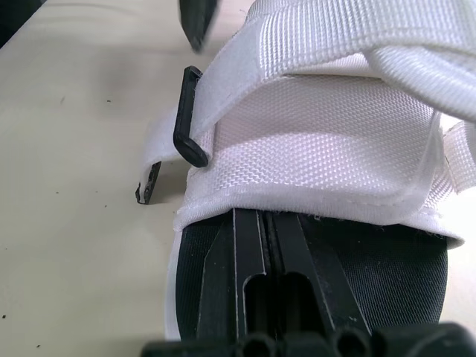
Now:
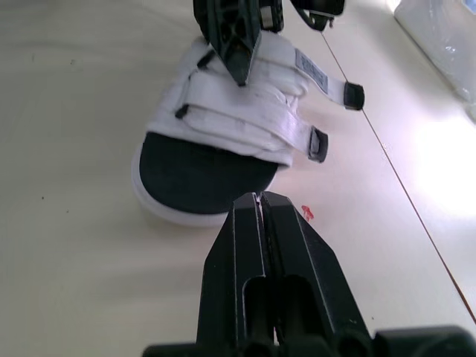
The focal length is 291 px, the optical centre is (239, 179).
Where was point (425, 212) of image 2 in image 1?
out of view
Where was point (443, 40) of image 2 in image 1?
out of view
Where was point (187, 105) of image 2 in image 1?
moved
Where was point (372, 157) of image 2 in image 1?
out of view
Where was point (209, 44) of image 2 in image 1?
moved
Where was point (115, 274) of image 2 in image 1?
out of view
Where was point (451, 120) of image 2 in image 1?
out of view
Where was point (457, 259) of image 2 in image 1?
out of view
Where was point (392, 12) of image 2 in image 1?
out of view
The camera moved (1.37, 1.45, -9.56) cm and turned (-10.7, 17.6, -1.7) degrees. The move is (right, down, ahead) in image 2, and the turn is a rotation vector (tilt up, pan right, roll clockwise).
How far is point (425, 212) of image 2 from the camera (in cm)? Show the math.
In image 1: out of view, so can't triangulate
Estimated depth ≈ 29.1 cm
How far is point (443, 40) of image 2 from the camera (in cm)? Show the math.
In image 1: out of view, so can't triangulate
Estimated depth ≈ 47.6 cm
